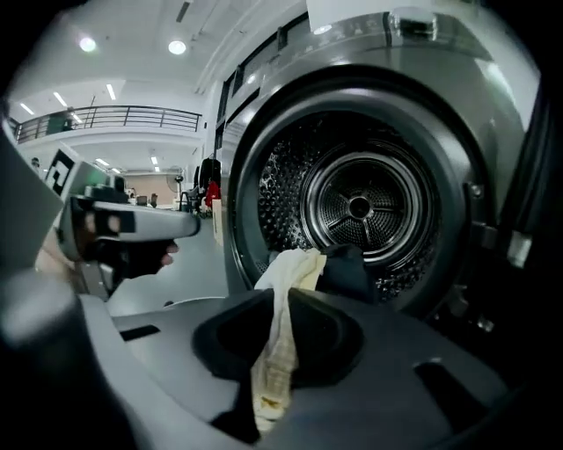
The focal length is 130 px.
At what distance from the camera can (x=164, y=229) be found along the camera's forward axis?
10.1 cm

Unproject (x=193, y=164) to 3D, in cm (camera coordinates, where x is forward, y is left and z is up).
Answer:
(383.8, 295.3, 197.2)

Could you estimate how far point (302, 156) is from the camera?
1.767 ft

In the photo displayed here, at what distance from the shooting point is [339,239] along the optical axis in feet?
2.047

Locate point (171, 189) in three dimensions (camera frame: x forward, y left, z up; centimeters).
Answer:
(358.8, 358.7, 109.5)

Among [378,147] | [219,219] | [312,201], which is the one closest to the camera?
[378,147]

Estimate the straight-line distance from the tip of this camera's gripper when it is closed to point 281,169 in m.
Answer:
0.499

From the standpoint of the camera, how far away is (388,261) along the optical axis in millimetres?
444

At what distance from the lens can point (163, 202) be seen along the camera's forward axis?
349.1 cm

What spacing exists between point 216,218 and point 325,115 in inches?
53.66

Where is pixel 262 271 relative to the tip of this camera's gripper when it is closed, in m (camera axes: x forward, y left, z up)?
(0.214, 0.038, -0.070)

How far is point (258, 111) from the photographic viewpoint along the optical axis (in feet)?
0.682

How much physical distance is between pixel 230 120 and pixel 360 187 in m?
0.560

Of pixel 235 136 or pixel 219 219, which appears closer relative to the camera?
pixel 235 136

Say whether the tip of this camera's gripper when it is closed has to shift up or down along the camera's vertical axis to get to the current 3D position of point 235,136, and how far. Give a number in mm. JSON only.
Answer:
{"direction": "up", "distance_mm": 260}

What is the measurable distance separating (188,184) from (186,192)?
103.6cm

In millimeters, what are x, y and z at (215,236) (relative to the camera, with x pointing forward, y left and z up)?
(1392, 723, -161)

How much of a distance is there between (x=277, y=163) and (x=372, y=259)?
570mm

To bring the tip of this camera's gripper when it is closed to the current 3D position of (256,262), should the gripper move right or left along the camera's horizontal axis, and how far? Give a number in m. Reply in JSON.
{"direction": "left", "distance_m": 0.056}

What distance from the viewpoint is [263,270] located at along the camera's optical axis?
32.4cm

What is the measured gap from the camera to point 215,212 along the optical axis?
4.407 feet

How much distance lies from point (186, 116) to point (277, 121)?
18.416 ft

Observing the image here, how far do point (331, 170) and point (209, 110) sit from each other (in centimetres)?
460.9

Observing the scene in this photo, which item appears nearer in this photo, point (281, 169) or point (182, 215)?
point (182, 215)

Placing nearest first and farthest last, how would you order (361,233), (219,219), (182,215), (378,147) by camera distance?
(182,215) → (378,147) → (361,233) → (219,219)

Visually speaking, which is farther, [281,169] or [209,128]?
[209,128]

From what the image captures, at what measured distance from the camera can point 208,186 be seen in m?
2.746
